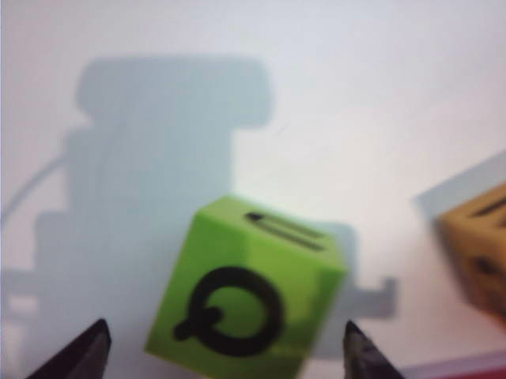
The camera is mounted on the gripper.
> to point at the block seen at column 257, row 275 how must the gripper move in left right and up down
Reply in plain English.
Go 0.8 cm right and 0.1 cm up.
> Give the along-axis distance from the fingertip plane to the block seen at column 257, row 275. Reply in plain English.
2.1 cm from the fingertips.
